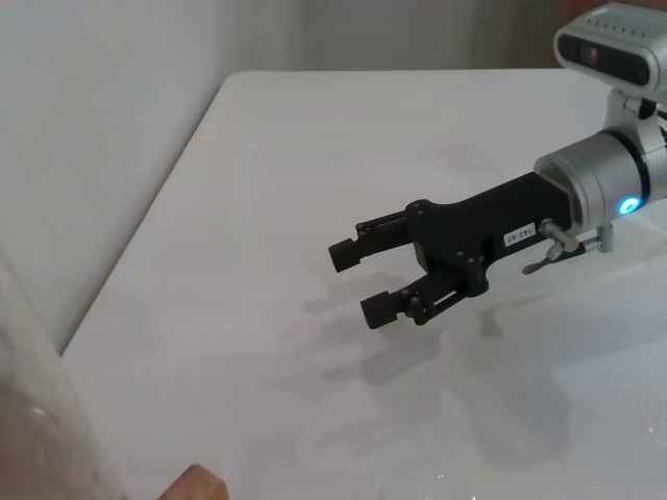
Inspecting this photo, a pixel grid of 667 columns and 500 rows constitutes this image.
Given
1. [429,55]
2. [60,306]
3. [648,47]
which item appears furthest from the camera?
[429,55]

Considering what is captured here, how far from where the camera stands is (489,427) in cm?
36.4

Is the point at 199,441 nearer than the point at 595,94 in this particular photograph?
Yes

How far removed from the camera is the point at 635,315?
423 millimetres

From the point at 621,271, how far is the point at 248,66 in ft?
1.843

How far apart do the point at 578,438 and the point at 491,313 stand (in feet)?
0.335

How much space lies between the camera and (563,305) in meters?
0.433

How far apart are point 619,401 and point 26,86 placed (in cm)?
39.9

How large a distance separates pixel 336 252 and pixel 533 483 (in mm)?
161

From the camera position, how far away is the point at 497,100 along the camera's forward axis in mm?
657

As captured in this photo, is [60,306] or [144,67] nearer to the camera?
[60,306]

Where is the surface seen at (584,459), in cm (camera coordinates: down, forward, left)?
(11.2, 34.6, -13.8)

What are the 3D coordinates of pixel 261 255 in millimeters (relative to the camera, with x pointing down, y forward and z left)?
(3, 495, 51)

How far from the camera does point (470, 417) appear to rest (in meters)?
0.371

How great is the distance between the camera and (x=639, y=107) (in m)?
0.335

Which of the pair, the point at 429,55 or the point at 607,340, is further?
the point at 429,55

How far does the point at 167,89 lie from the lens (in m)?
0.595

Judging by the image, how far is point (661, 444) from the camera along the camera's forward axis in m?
0.350

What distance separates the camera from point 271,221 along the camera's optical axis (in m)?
0.528

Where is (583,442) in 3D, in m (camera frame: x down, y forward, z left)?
(0.105, 0.354, -0.141)

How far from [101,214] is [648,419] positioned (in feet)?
1.291

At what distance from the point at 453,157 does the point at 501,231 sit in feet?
0.861

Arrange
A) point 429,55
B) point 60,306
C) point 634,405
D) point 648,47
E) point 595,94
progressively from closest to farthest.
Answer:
1. point 648,47
2. point 634,405
3. point 60,306
4. point 595,94
5. point 429,55
